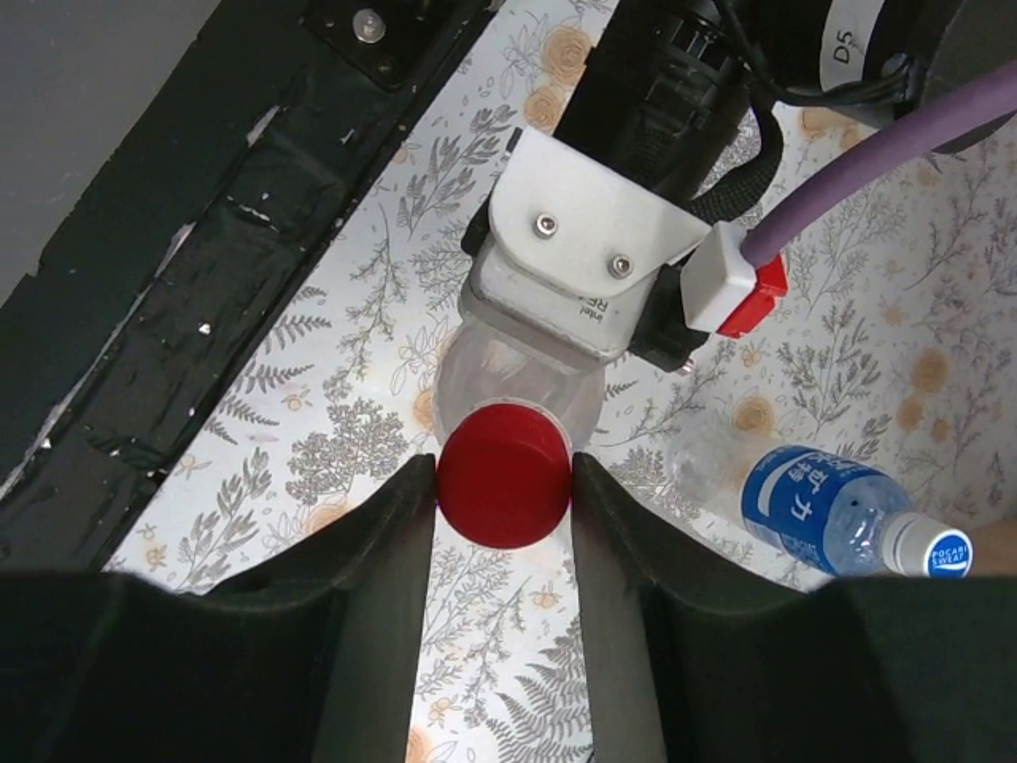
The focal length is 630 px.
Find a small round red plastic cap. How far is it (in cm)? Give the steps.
Pixel: (502, 464)
Edge pixels: (504, 404), (504, 549)
Apparent size = 549 - 404 = 145 px
Physical size ~ 3.4 cm
Distance from the camera = focal length * physical size / apparent size = 630 * 3.4 / 145 = 14.8 cm
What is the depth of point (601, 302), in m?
0.148
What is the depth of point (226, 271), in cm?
38.4
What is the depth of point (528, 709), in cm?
47.2
